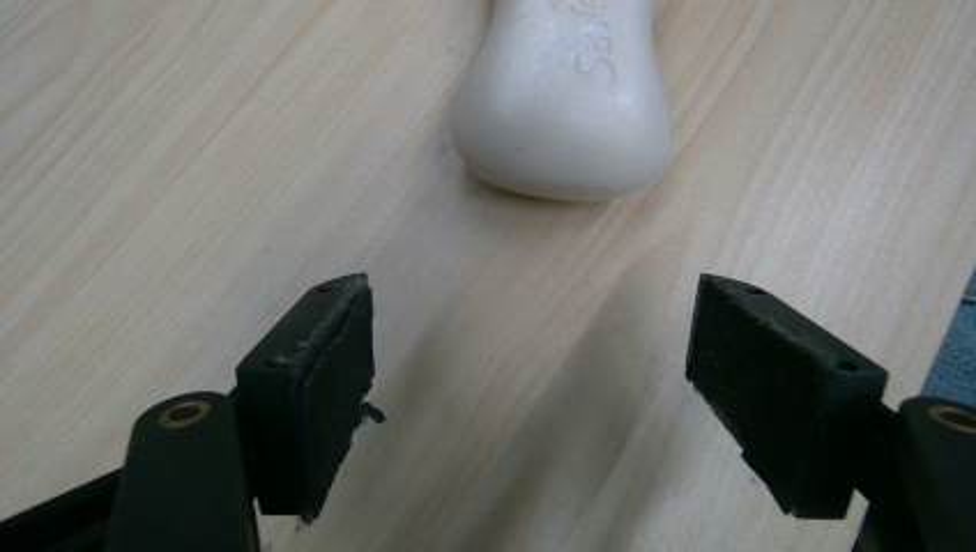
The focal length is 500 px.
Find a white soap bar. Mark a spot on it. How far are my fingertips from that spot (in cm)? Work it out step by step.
Where the fingertips would meet: pixel (530, 309), depth ≈ 11.4 cm
White soap bar: pixel (560, 120), depth ≈ 10.7 cm
Forward = object depth - fingertip depth = 10.7 - 11.4 = -0.7 cm
Right of the fingertips ≈ 0.6 cm
Down from the fingertips ≈ -4.1 cm
Straight-line distance = √(forward² + right² + down²) = √((-0.7)² + 0.6² + (-4.1)²) = 4.2 cm
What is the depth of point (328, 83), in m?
0.143
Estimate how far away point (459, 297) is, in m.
0.129
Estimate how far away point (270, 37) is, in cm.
14.6
